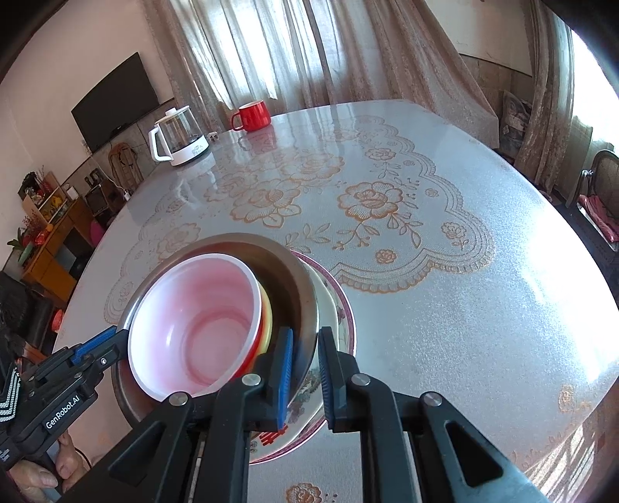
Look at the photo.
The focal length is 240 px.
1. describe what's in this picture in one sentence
Black gripper jaws reach toward a stack of bowls and plates on a table with a floral-patterned cover, with a kettle, a mug, curtains and a wall-mounted screen beyond.
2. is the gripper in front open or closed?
at least partly open
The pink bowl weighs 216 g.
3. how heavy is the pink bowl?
216 g
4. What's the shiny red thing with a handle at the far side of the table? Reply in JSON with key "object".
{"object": "mug"}
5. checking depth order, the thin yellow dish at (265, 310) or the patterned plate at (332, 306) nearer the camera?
The thin yellow dish
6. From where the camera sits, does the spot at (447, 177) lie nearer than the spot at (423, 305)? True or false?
False
